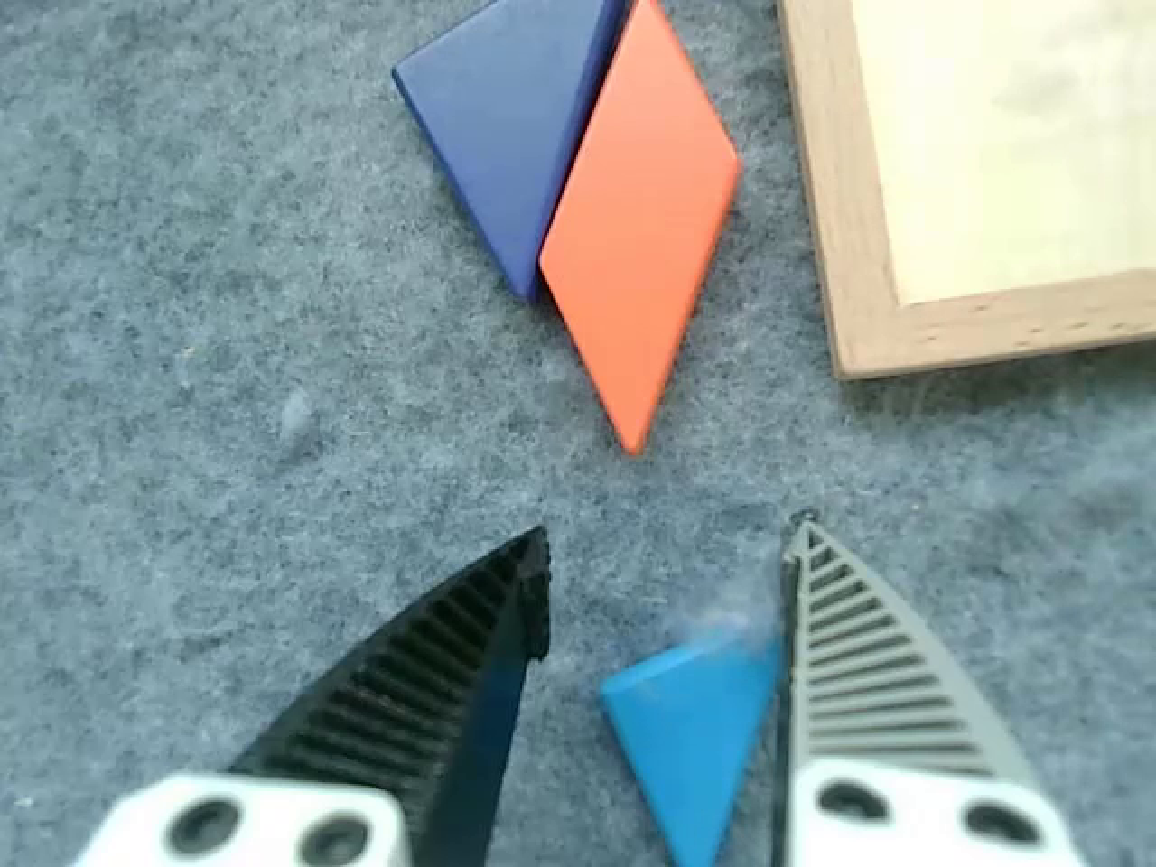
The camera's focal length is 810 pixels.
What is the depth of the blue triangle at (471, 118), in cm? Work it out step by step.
True size ~ 3.0 cm
Opposite edges: (404, 98), (575, 150)
Size in the image = sqrt((575 - 404)**2 + (150 - 98)**2) = 179 px
Distance = focal length * true size / size in the image = 810 * 3.0 / 179 = 13.6 cm
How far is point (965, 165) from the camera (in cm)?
12.4
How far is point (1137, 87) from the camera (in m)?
0.12
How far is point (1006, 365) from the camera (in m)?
0.12
